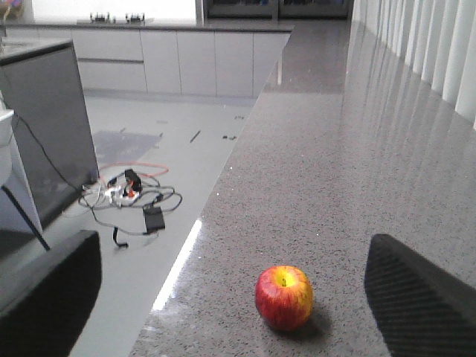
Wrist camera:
Do you know how wide the apple is?
a. 2.7 in b. 1.3 in c. 5.6 in
a. 2.7 in

Give me the depth of the apple.
a. 16.9 in b. 36.4 in
a. 16.9 in

